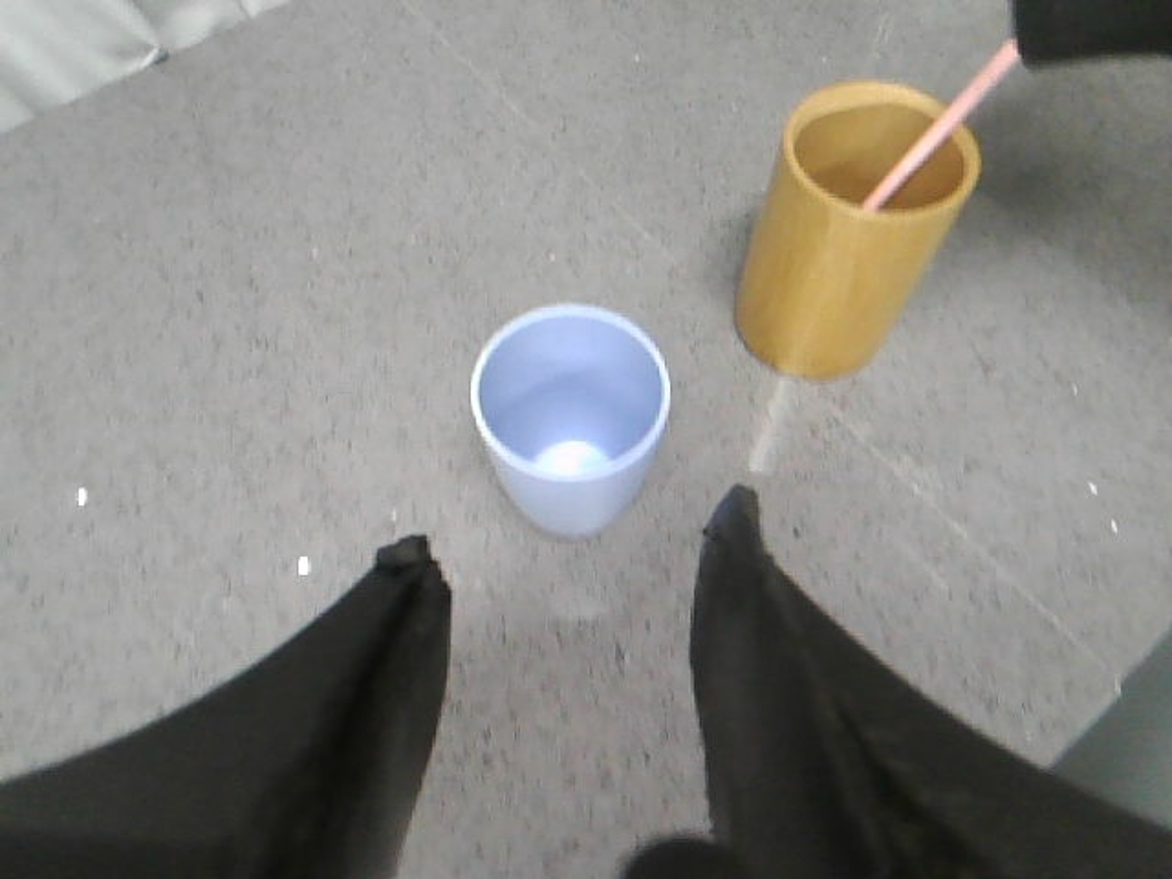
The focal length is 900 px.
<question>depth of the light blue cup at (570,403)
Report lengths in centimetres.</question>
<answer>42.4 cm</answer>
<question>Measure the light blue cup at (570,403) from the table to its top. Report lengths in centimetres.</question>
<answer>10.9 cm</answer>
